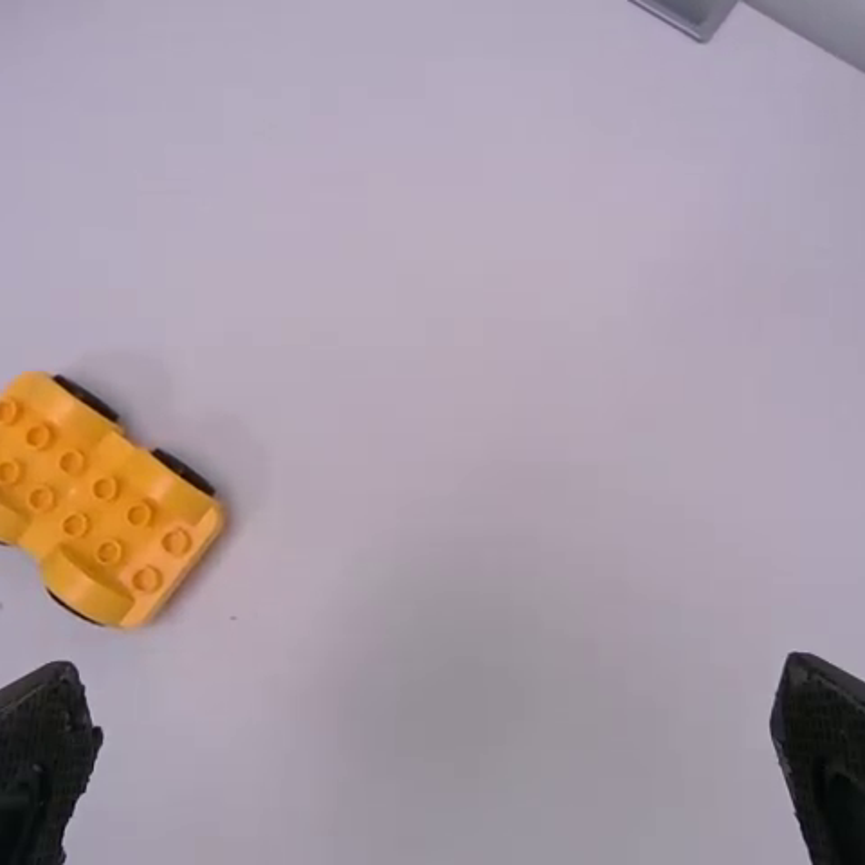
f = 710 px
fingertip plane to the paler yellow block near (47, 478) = 0.149 metres
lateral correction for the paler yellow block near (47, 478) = left
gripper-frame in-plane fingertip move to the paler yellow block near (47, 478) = left by 0.137 metres and down by 0.049 metres
